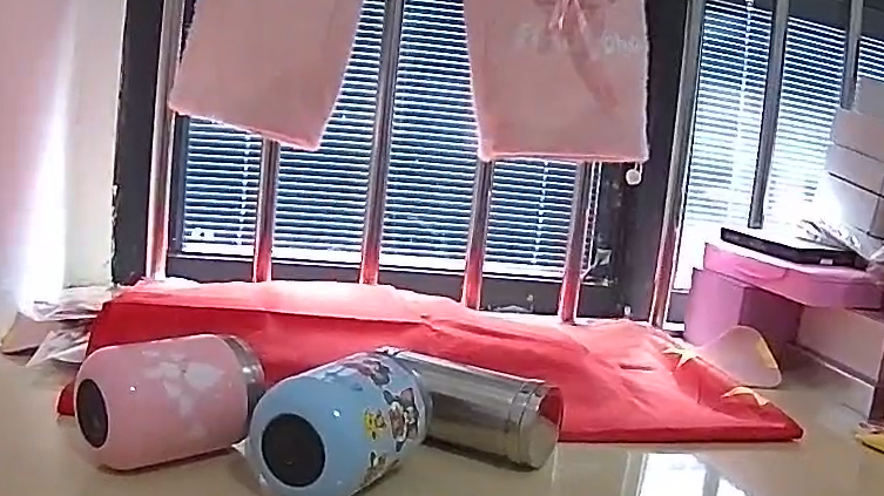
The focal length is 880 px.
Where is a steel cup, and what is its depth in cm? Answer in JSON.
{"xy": [488, 420], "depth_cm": 62.4}
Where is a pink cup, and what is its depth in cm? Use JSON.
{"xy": [157, 405], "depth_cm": 53.9}
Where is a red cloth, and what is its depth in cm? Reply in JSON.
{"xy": [492, 338], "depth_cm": 87.1}
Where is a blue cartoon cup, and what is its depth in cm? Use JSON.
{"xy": [336, 427], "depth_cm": 50.9}
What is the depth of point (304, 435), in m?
0.51
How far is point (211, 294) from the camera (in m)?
0.90
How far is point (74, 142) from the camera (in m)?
1.06
